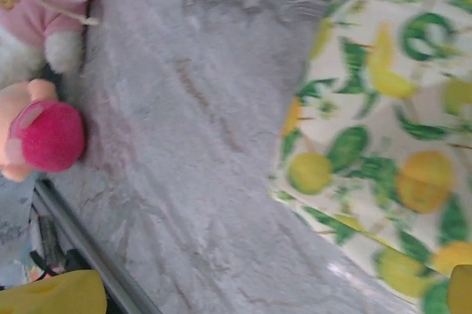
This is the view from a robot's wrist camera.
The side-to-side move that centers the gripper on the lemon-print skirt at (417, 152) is 5.4 cm right.
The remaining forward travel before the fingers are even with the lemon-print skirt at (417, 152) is 5.1 cm.
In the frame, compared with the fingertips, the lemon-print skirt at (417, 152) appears higher.
